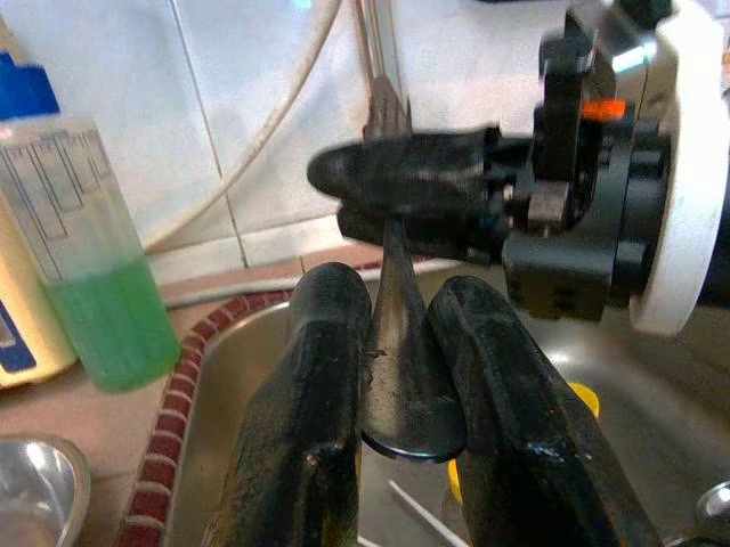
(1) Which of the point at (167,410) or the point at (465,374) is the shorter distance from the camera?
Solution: point at (465,374)
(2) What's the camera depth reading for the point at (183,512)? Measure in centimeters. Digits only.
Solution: 23
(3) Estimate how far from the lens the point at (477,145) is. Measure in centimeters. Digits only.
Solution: 13
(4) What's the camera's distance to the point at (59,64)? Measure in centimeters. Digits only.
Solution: 38
